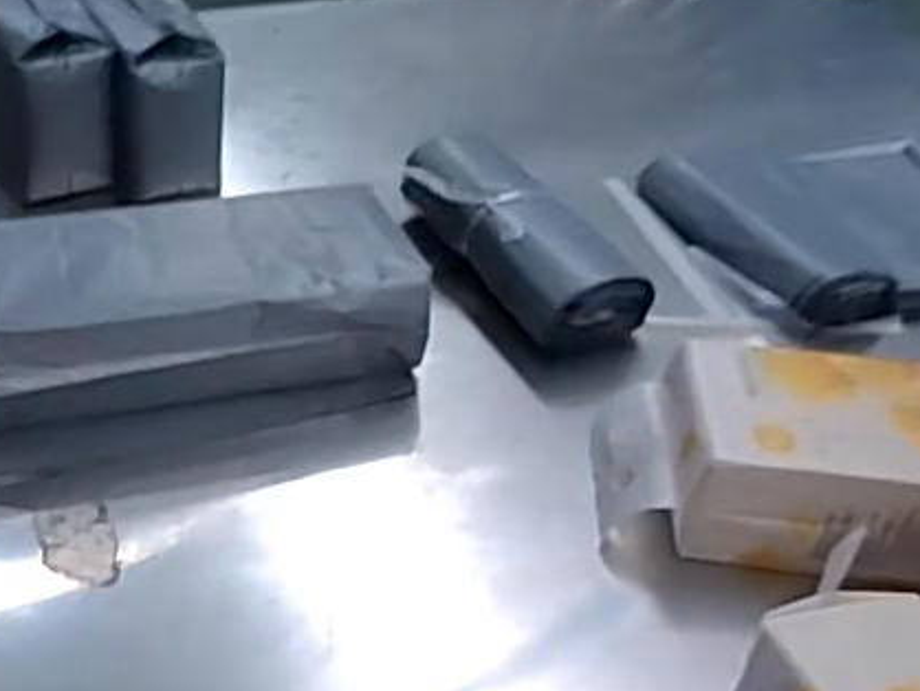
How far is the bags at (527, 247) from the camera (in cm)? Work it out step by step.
Edges: (416, 147), (627, 343)
Physical size ~ 23.9 cm
Apparent size = sqrt((627 - 416)**2 + (343 - 147)**2) = 288 px
Focal length ~ 1230 px
Distance = focal length * physical size / apparent size = 1230 * 23.9 / 288 = 102.1 cm
